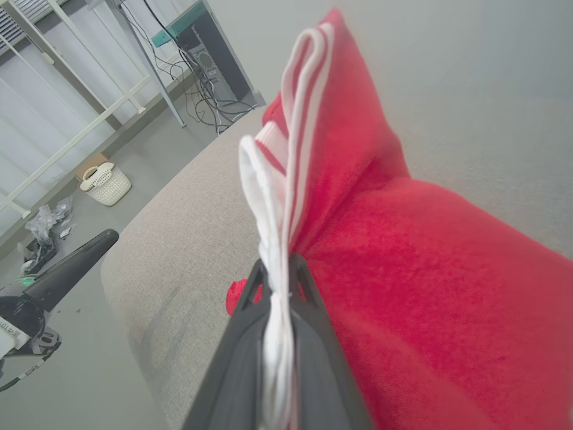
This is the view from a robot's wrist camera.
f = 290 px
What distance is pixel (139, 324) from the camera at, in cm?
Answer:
35.7 centimeters
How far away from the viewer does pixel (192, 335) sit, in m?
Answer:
0.301 meters
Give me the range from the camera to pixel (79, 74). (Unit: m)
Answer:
1.672 meters
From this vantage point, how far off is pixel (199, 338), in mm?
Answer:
293 millimeters
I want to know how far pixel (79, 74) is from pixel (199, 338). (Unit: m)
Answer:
1.986 meters
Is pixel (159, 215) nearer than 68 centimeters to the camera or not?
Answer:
yes
